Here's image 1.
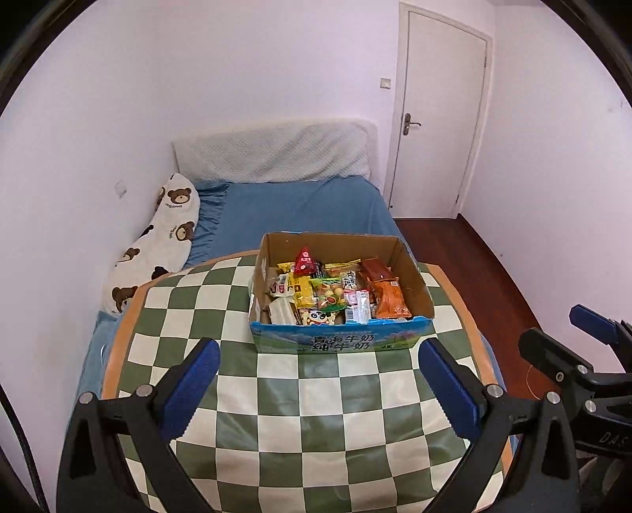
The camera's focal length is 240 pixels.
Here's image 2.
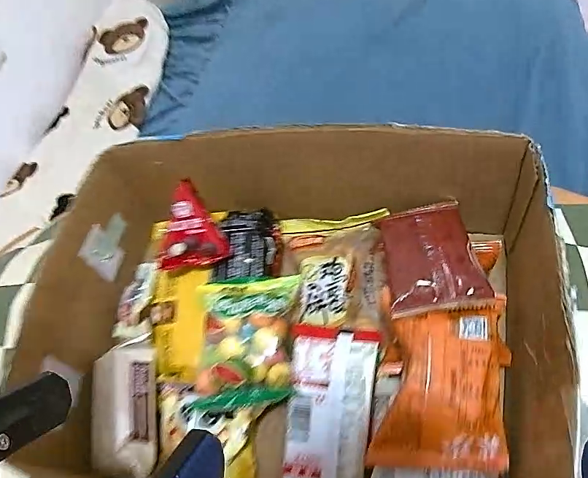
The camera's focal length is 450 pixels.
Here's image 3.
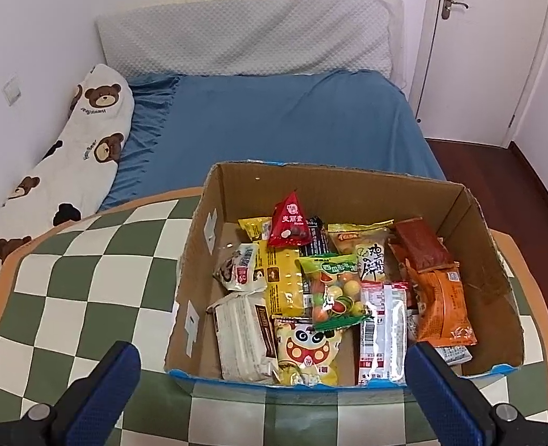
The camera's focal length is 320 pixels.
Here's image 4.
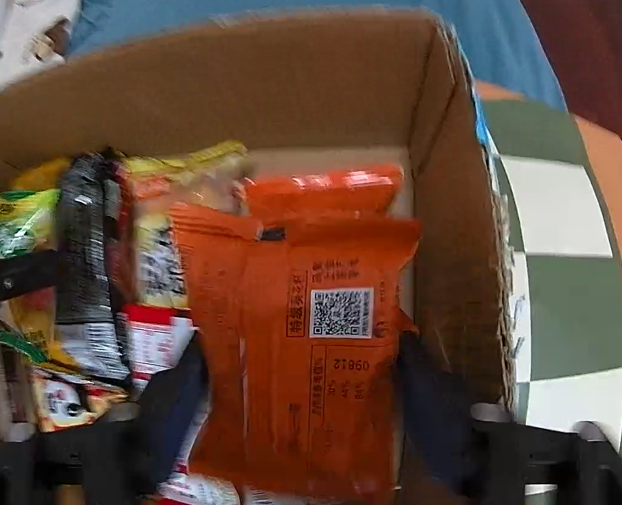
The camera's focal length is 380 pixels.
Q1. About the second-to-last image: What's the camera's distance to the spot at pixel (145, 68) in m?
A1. 1.499 m

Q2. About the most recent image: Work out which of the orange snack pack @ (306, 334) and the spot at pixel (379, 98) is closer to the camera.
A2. The orange snack pack @ (306, 334)

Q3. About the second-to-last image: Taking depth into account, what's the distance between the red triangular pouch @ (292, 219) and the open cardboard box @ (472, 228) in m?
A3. 0.235 m

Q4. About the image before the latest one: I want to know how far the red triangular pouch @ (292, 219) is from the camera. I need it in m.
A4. 0.364 m

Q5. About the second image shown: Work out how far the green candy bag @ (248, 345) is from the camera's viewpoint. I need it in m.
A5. 0.282 m

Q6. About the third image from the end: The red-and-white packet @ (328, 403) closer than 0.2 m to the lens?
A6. No

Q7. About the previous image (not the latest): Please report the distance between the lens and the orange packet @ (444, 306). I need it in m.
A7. 0.313 m

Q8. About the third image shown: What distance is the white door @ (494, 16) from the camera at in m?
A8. 1.219 m

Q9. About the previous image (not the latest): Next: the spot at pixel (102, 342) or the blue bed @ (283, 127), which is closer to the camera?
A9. The spot at pixel (102, 342)

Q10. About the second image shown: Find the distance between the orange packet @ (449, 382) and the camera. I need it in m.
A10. 0.227 m

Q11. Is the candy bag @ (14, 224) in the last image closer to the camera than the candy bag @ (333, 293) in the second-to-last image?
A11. Yes

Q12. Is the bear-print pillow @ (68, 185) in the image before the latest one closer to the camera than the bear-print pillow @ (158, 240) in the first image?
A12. Yes

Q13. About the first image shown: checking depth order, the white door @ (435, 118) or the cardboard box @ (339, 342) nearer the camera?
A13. The cardboard box

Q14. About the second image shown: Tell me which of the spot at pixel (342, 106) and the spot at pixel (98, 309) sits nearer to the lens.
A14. The spot at pixel (98, 309)

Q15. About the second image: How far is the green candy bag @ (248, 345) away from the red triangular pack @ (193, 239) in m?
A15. 0.088 m

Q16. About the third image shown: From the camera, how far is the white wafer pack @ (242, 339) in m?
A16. 0.302 m

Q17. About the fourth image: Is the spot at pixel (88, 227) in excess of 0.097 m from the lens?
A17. Yes

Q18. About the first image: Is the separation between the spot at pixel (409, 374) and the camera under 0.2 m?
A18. No

